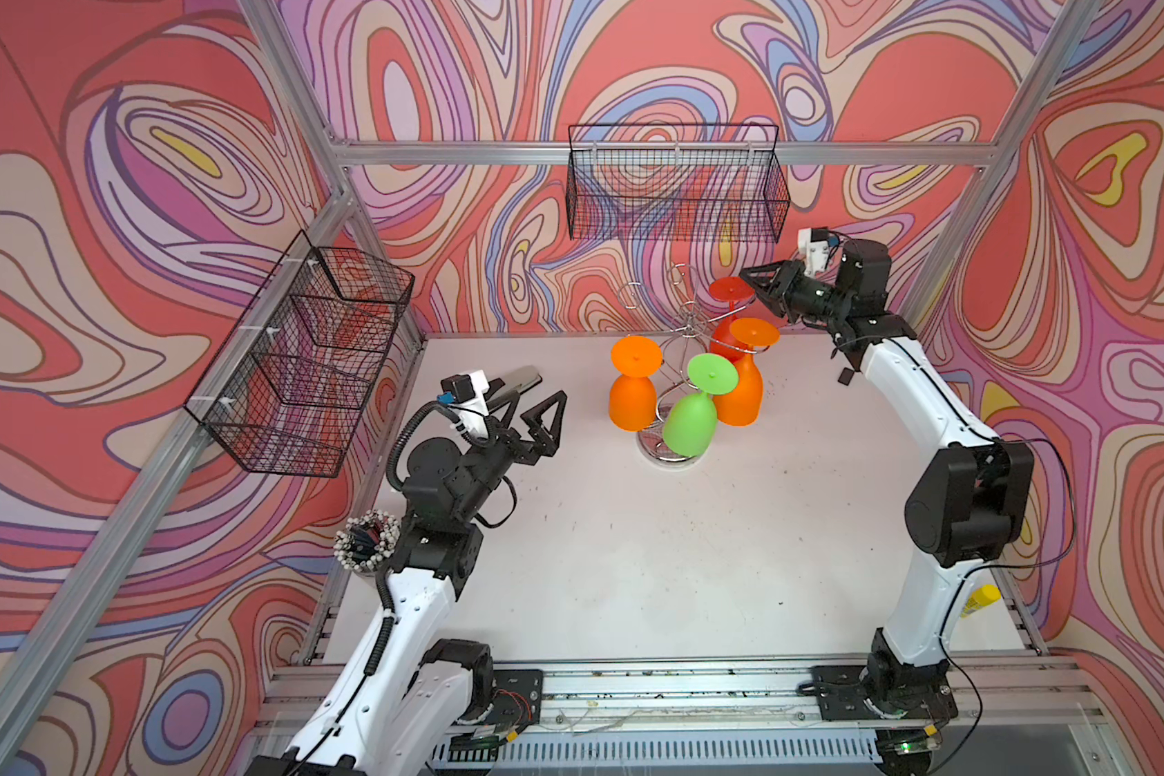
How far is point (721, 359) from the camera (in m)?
0.75
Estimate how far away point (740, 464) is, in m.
1.01
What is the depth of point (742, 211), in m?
1.05
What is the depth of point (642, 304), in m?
1.23
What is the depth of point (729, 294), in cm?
84.4
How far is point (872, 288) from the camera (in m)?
0.68
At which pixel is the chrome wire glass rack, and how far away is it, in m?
(675, 289), 1.199 m
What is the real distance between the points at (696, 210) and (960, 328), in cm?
60.4
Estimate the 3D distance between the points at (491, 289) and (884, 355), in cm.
86.7
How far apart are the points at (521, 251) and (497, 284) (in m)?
0.11
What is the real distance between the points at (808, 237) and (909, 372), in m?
0.30
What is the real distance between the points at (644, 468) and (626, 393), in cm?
24.0
